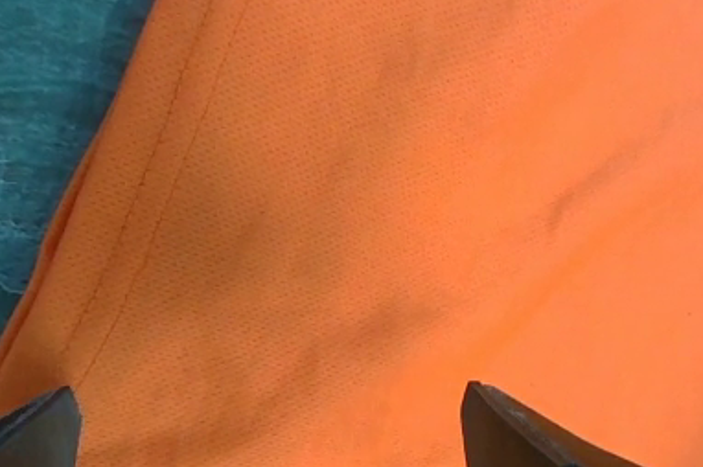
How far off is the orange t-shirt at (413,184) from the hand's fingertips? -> approximately 7.0 centimeters
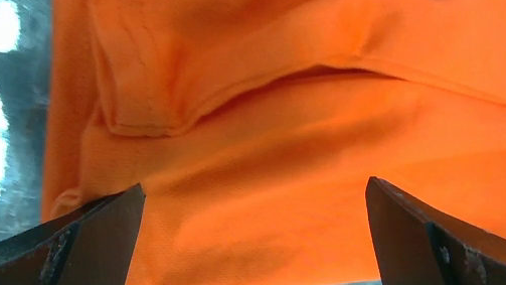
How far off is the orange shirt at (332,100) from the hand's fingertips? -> approximately 5.0 centimeters
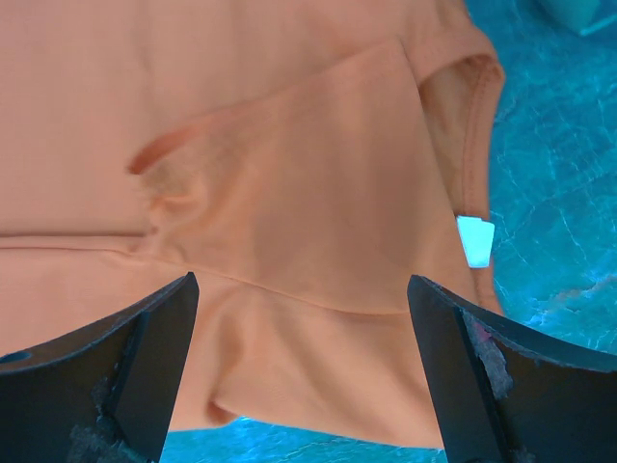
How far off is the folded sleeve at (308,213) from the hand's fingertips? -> approximately 6.8 centimeters
